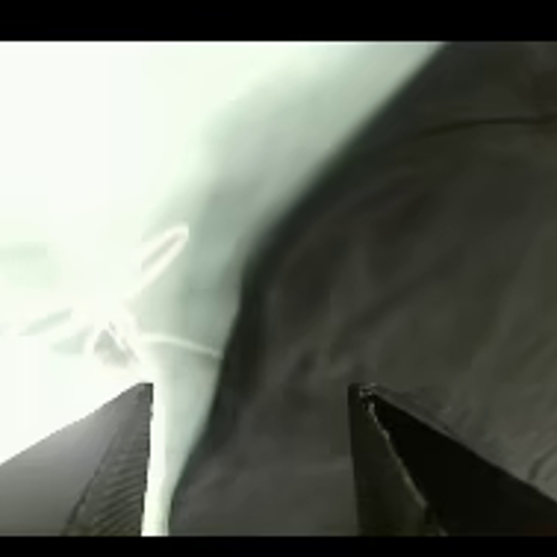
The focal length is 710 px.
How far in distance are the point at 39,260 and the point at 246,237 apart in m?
0.055

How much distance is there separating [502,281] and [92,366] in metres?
0.169

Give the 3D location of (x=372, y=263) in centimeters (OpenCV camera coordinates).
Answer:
(3.0, -0.5, 22.5)

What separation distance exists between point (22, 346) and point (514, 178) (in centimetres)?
16.9

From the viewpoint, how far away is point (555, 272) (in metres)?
0.300

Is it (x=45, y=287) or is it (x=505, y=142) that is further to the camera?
(x=505, y=142)

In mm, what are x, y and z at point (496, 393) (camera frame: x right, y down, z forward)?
(104, 55, 338)

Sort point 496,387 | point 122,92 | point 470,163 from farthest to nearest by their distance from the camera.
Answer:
1. point 496,387
2. point 470,163
3. point 122,92

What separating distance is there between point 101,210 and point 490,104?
124 millimetres

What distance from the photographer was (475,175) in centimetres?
23.0

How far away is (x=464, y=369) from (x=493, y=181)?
98mm

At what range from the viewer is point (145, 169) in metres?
0.155

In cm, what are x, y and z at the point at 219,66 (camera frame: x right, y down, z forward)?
(-1.3, -4.5, 15.2)

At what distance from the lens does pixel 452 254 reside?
248 mm

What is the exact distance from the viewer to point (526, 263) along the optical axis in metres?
0.282

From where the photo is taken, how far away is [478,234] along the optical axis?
0.251 metres

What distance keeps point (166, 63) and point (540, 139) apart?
0.479 ft

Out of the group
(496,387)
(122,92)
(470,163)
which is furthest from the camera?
(496,387)

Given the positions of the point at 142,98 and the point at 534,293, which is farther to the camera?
the point at 534,293

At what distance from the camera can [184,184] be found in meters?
0.164

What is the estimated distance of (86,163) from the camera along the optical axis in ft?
0.479

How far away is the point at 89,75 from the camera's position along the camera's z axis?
136 mm
